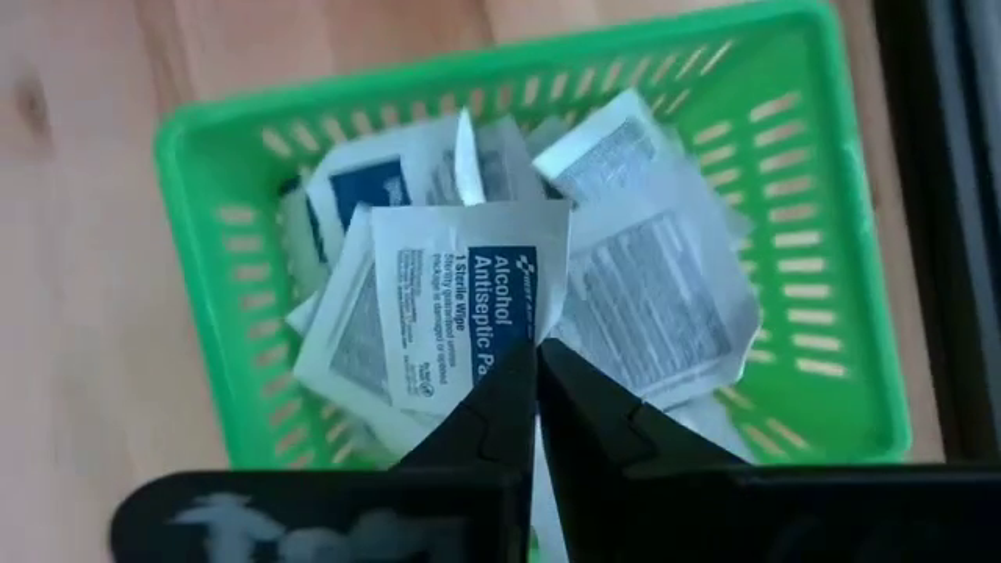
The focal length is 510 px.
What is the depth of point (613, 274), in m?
0.116
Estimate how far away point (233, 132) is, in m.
0.107
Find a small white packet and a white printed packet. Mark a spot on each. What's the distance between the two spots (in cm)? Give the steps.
Small white packet: pixel (471, 260), depth ≈ 11.0 cm
White printed packet: pixel (662, 313), depth ≈ 11.8 cm
Difference in the image plane ≈ 4.5 cm
Depth difference = 11.8 − 11.0 = 0.8 cm
Distance = √(difference in the image plane² + depth difference²) = √(4.5² + 0.8²) = 4.6 cm
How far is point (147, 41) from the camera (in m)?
0.156
